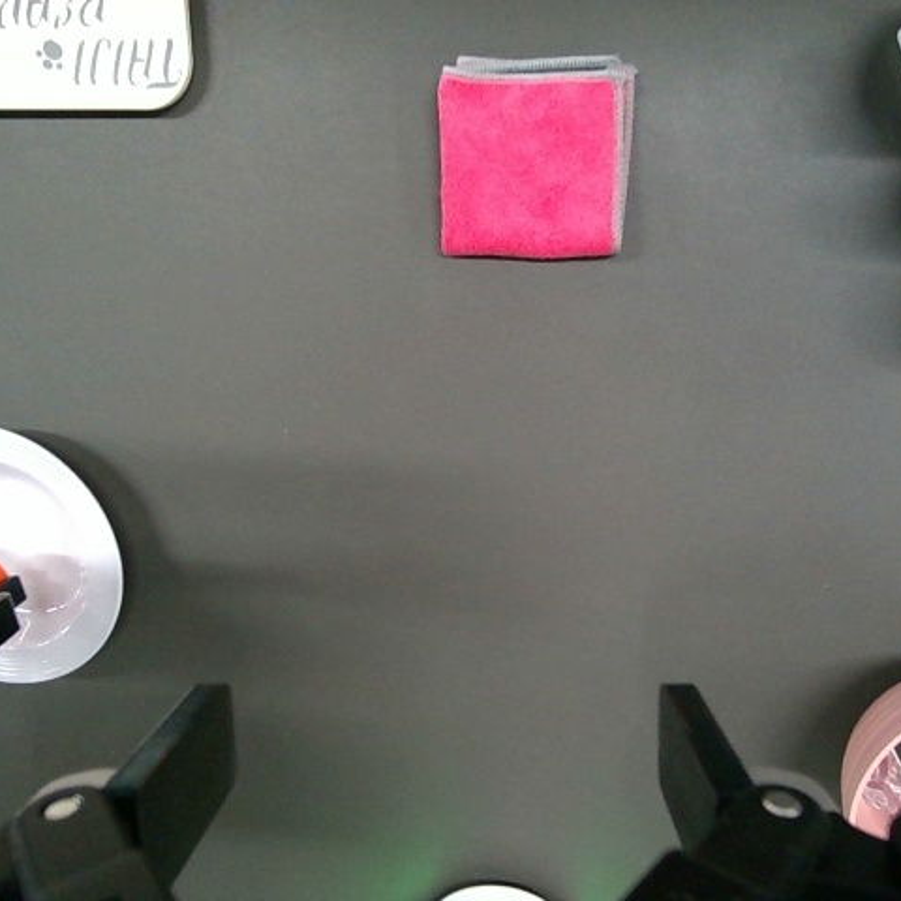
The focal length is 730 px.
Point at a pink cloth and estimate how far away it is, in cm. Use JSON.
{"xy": [532, 158], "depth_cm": 46.8}
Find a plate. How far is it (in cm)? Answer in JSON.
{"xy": [53, 496], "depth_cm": 57.1}
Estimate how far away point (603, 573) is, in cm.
54.4
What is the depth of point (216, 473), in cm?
56.3
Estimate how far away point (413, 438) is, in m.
0.537
